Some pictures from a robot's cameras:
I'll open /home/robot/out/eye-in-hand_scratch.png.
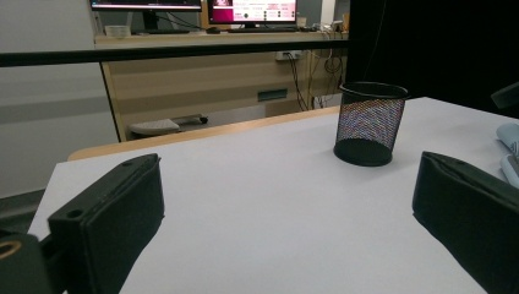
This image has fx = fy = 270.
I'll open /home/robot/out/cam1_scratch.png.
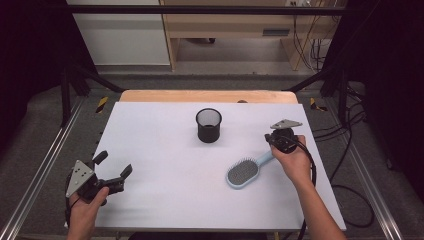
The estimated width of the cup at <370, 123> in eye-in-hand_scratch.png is 7.7 cm.
